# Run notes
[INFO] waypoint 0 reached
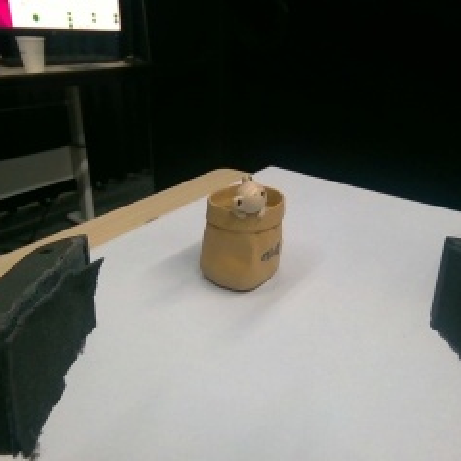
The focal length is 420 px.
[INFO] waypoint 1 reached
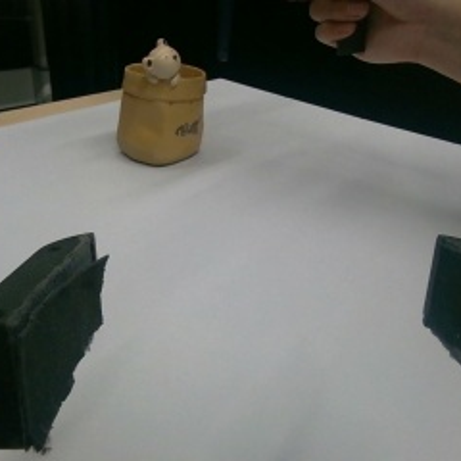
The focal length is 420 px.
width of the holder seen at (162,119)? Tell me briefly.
Around 7.2 centimeters across.
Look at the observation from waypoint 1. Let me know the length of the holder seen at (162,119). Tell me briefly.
It's about 10.2 centimeters long.
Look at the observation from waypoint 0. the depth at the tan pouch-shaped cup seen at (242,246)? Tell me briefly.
Depth: 36.7 centimeters.
